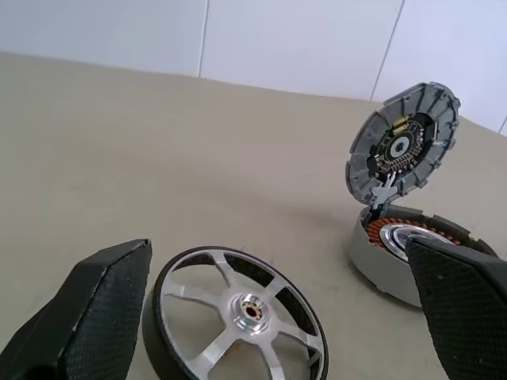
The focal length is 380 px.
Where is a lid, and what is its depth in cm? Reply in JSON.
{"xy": [403, 143], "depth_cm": 26.1}
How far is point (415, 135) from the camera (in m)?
0.262
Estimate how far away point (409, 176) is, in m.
0.281
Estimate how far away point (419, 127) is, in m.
0.259
